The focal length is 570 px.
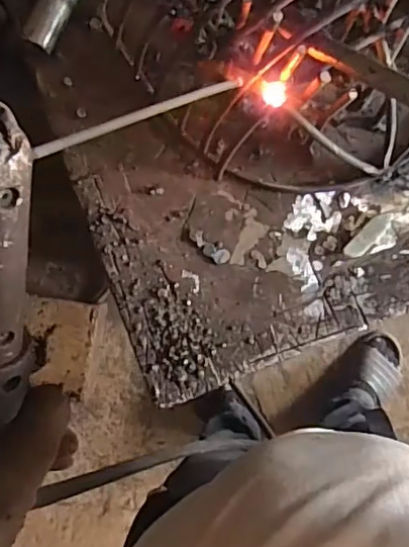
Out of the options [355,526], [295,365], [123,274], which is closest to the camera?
[355,526]

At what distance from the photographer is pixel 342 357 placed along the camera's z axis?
49.44 inches

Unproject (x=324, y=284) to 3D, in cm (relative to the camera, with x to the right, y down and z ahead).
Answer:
(7.7, 0.6, 37.1)

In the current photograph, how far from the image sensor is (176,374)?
14.21 inches

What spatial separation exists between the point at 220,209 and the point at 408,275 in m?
0.13

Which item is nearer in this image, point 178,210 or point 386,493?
point 386,493

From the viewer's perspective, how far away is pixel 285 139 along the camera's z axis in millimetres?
372

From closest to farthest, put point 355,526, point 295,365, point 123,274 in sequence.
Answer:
point 355,526 → point 123,274 → point 295,365

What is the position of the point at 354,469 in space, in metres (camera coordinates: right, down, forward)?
(0.083, 0.108, 0.329)

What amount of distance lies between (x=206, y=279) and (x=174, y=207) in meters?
0.05

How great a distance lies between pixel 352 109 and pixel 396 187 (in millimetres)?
60

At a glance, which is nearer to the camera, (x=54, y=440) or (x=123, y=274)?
(x=54, y=440)

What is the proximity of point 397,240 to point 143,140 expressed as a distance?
0.18 metres

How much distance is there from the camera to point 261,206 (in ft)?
1.23

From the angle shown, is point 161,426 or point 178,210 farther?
point 161,426

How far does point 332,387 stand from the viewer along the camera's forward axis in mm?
1248

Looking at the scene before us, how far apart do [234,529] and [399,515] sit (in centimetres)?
8.1

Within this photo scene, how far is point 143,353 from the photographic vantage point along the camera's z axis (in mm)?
361

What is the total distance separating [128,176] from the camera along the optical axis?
1.210ft

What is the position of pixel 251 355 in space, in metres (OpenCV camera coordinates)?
(0.030, 0.051, 0.365)

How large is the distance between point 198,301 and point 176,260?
0.099 ft

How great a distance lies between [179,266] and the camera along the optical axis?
36.8cm

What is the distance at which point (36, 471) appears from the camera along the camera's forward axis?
0.924ft
